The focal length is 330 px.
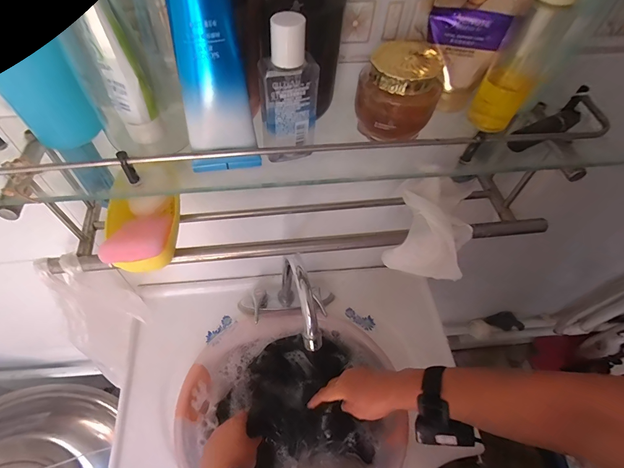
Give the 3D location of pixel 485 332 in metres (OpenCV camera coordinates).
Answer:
(0.525, 0.306, 1.025)

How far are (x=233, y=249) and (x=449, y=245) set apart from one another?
25.2 cm

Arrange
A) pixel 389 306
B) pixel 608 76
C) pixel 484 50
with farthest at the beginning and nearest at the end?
pixel 389 306 → pixel 608 76 → pixel 484 50

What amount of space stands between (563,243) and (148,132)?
1.111m

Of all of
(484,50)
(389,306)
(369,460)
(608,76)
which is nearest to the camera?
(484,50)

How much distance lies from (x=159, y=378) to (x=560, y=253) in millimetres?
1122

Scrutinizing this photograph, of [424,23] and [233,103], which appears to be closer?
[233,103]

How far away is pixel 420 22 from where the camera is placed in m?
0.337

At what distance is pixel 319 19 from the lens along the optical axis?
28.7cm

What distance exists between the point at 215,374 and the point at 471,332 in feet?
2.641

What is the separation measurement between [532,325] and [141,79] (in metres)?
1.226

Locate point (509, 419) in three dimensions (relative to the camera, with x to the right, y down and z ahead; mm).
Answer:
(209, 199, 354)

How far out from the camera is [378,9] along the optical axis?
325 millimetres

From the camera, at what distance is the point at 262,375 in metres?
0.557

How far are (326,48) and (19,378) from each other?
3.689 ft

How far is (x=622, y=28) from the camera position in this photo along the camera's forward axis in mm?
374

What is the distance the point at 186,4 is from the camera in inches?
8.37

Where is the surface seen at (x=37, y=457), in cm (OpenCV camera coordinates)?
(-83.4, 68.0, 91.4)

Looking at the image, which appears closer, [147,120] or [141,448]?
[147,120]

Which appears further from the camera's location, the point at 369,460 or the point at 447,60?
the point at 369,460

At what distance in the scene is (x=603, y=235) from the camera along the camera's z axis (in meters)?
0.910

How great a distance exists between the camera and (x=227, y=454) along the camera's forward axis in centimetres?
36.8

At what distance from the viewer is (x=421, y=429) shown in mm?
425
